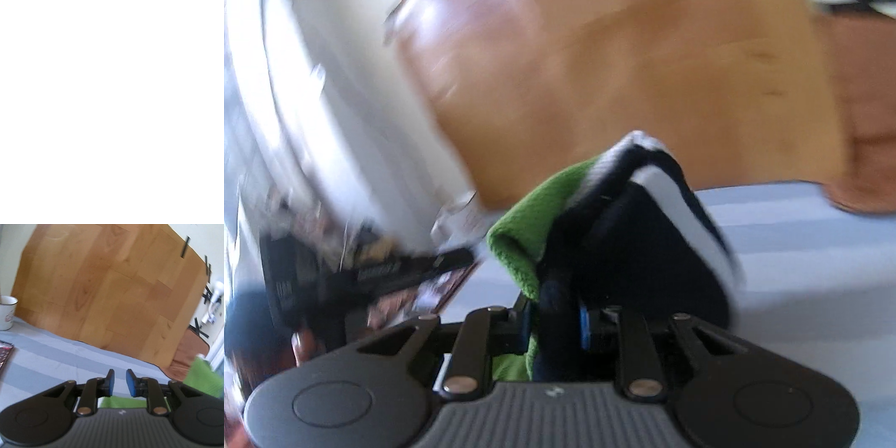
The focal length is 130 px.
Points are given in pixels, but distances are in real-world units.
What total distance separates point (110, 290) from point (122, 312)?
0.097 metres

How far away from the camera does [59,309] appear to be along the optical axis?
0.423 meters

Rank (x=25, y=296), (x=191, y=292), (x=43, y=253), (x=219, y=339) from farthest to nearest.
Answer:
(x=219, y=339) → (x=191, y=292) → (x=25, y=296) → (x=43, y=253)

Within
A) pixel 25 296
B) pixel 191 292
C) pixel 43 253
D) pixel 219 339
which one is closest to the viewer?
pixel 43 253

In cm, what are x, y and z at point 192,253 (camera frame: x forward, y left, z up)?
(39.7, -34.1, 37.4)

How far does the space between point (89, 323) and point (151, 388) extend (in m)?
0.410

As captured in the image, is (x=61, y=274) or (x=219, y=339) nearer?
(x=61, y=274)

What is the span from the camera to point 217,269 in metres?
0.438

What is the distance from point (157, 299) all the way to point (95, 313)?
0.243 m

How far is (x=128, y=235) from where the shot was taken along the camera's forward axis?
343mm

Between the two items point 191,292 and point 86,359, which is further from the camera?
point 191,292

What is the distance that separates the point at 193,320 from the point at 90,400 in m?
0.655

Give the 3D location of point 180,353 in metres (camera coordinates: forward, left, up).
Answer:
(0.592, -0.351, -0.086)

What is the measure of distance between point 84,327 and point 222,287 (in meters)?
0.676

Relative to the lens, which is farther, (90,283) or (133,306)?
(133,306)

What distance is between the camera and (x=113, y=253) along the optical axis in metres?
0.367

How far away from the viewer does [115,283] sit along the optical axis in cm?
42.0

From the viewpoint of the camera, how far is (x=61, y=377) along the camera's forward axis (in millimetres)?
267

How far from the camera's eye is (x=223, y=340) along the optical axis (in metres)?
0.608

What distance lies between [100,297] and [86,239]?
0.717ft

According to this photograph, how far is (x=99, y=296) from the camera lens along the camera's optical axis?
1.416 feet

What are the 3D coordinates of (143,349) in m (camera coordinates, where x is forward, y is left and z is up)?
(0.548, -0.140, -0.059)

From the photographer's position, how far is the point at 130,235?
34.4 centimetres
